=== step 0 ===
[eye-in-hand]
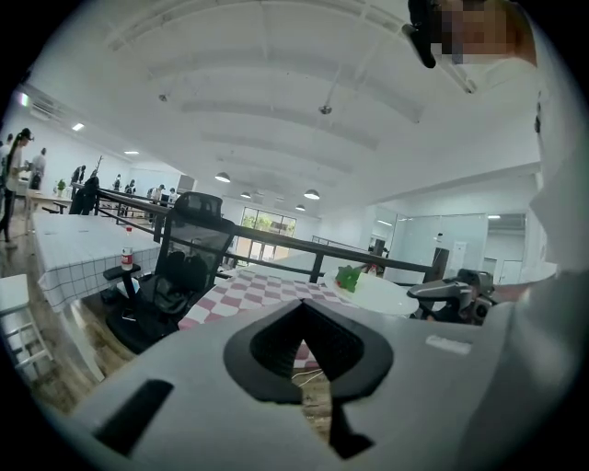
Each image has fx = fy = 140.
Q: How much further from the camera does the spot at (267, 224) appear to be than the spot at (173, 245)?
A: Around 5.83 m.
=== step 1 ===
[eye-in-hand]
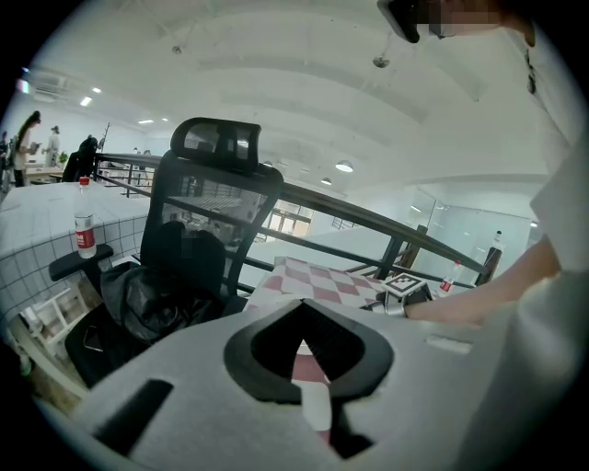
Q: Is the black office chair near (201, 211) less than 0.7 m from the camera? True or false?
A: True.
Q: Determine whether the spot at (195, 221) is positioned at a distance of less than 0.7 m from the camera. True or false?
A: True.
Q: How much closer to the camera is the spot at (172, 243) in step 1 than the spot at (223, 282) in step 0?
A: 0.28 m.
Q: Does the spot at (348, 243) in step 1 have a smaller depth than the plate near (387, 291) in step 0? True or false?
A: False.
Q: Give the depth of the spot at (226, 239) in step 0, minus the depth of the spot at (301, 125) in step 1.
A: -2.73 m.
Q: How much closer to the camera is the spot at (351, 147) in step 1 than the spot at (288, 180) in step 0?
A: 1.42 m.
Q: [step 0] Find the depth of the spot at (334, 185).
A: Around 5.29 m.
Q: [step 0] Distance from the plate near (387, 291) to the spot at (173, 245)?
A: Around 1.16 m.
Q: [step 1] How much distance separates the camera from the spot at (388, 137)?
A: Around 2.97 m.
